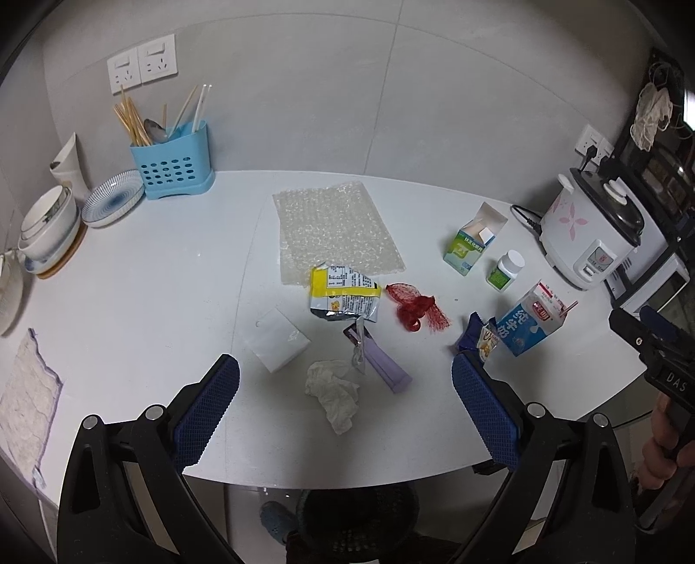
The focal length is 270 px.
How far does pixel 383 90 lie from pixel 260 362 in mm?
477

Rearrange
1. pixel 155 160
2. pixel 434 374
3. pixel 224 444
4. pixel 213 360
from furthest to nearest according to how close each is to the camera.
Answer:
pixel 155 160, pixel 434 374, pixel 213 360, pixel 224 444

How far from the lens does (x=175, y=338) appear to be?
0.292 m

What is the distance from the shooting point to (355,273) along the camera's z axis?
1.169 ft

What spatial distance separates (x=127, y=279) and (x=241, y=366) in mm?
253

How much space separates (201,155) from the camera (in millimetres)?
402

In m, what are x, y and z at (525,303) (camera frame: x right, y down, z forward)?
(0.241, 0.024, 0.297)

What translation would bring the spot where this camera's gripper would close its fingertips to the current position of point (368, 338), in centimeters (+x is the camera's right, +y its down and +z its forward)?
(3.0, 3.1, 19.9)

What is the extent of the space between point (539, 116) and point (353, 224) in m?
0.493

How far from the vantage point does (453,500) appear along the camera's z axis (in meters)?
0.826

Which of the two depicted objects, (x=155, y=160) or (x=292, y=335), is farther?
(x=155, y=160)

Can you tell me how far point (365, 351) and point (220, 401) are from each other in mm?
249

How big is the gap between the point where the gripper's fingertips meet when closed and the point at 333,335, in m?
0.202

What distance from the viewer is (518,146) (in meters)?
0.451

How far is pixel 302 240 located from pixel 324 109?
0.252 metres

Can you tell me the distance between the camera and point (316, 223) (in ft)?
1.419

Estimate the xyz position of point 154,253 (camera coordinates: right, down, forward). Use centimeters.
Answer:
(-31.5, -5.3, 36.1)

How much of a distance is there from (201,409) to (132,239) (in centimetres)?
46.9

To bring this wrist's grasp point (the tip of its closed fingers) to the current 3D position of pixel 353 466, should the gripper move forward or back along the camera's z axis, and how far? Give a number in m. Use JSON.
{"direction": "forward", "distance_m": 0.112}

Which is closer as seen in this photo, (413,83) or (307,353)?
(307,353)

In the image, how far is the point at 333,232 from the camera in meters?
0.423

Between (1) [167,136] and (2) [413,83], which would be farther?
(2) [413,83]

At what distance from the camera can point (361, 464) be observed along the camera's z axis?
9.60 inches

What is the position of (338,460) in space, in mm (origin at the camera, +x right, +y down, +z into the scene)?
(-7, 189, 244)

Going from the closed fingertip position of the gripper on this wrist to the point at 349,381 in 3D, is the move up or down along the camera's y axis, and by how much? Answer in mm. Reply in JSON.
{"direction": "down", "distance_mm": 77}

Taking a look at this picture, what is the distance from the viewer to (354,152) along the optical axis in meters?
0.493

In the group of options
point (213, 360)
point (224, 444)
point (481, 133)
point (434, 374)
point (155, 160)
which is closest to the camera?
point (224, 444)
